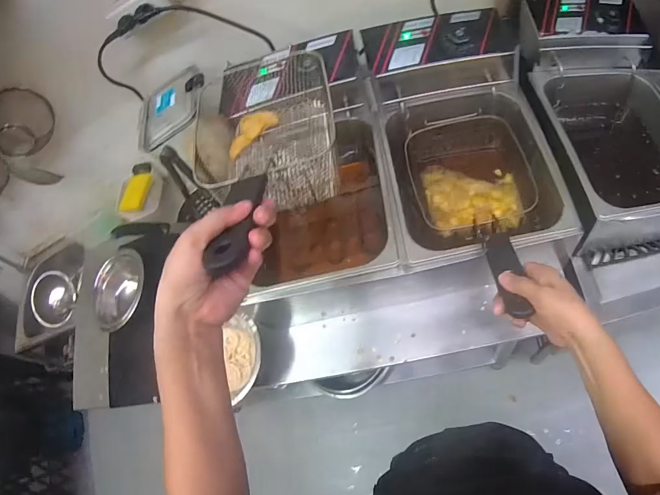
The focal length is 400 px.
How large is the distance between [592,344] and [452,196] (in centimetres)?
39.1

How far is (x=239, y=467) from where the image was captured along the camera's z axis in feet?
1.091

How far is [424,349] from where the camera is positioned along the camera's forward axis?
0.666 m

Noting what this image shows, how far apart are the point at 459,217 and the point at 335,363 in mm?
338

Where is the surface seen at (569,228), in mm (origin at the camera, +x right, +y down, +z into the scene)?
(342, -37, 505)

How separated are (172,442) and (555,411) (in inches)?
51.59

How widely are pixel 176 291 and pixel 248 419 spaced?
1430 millimetres

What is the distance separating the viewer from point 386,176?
2.075 ft

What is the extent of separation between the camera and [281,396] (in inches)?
59.22

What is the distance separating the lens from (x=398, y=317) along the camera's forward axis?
0.680 m

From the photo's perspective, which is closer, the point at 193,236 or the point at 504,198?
the point at 193,236

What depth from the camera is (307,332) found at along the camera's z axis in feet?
2.406

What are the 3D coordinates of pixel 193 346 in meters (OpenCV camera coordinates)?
(-0.111, 0.075, 0.301)

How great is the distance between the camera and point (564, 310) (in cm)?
35.6

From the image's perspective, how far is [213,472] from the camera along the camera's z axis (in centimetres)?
30.0

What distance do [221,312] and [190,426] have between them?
9.9 cm

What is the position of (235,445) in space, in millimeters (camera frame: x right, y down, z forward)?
(-95, 178, 334)

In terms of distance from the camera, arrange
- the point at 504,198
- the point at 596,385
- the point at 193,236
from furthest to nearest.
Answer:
the point at 504,198
the point at 596,385
the point at 193,236

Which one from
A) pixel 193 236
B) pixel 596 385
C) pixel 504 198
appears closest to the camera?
pixel 193 236

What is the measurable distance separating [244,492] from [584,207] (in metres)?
0.585

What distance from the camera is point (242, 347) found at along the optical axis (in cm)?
74.0

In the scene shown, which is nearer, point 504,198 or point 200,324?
point 200,324
